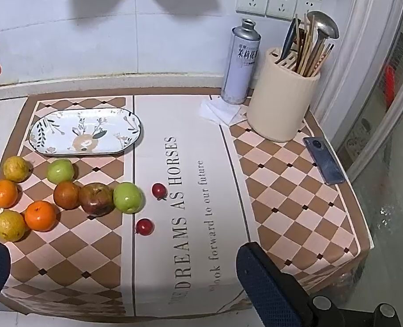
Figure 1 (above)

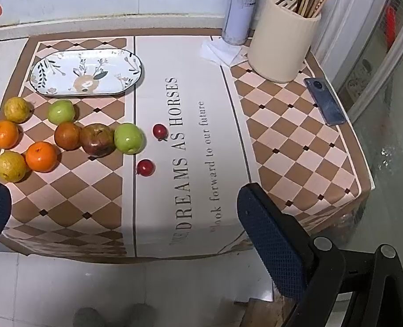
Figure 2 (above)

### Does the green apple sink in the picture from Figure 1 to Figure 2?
No.

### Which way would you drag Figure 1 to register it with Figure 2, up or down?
Up.

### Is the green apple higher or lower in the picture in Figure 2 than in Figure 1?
Higher.

